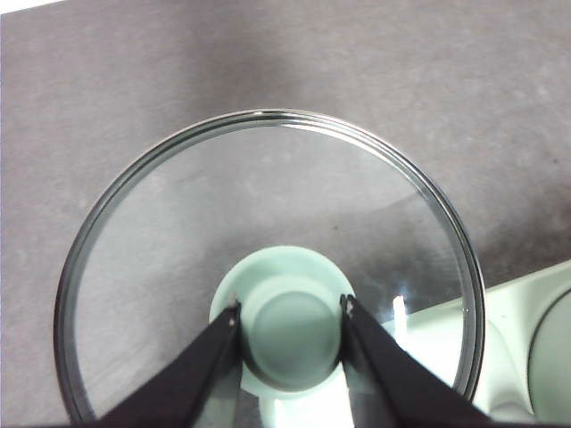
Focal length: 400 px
What's the straight distance from the point at (517, 50) over to the point at (299, 216) in millimetres?
282
What's the straight distance from the point at (372, 285) over to the point at (138, 331) in millimetres?
201
What's the straight distance from the point at (484, 240) over to the point at (330, 114) in millimetres?
183
What's the camera depth reading for the point at (140, 59) in millimetres?
386
Estimate the camera's range to the point at (517, 50). (Unit: millimetres)
412
